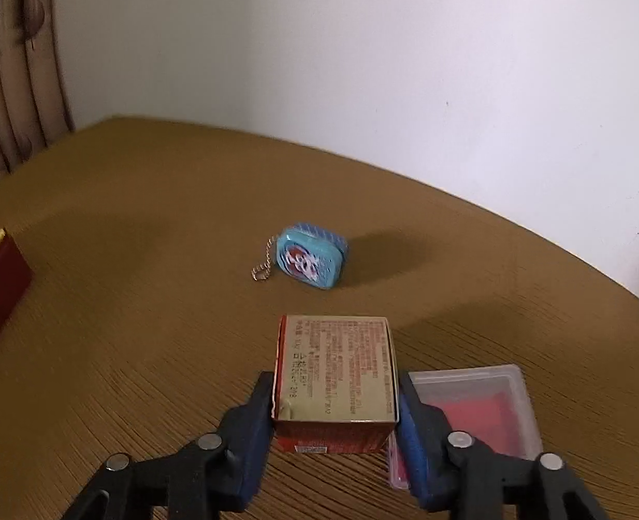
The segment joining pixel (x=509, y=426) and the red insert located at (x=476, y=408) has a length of 2.0 centimeters.
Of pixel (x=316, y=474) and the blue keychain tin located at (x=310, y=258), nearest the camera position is pixel (x=316, y=474).
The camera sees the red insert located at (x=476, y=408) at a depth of 12.2 centimeters.
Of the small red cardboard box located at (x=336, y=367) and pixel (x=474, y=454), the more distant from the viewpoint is the small red cardboard box located at (x=336, y=367).
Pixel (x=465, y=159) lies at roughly 27.1 centimeters from the camera.
